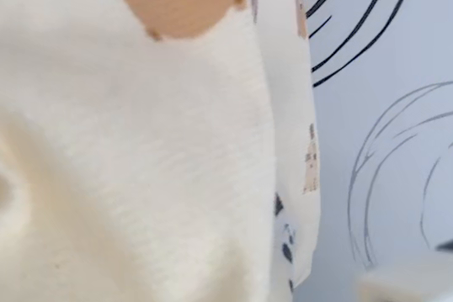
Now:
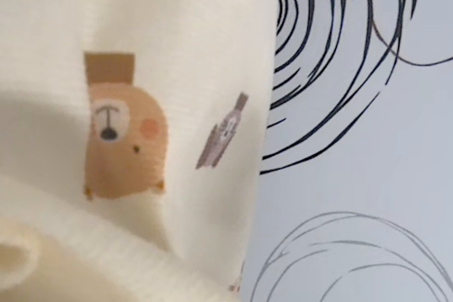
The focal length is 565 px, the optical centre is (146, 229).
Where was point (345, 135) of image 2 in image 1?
[401, 6]
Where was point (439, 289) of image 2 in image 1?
out of view
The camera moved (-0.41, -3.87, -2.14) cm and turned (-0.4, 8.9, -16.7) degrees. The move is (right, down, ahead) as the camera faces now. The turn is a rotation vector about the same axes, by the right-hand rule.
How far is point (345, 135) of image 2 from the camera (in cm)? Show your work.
Same point in image 1: (401, 6)
Lens distortion: small, but non-square pixels can throw off triangulation
Depth ≈ 52.7 cm
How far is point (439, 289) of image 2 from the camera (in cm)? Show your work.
Same point in image 1: out of view, so can't triangulate
Depth ≈ 49.5 cm
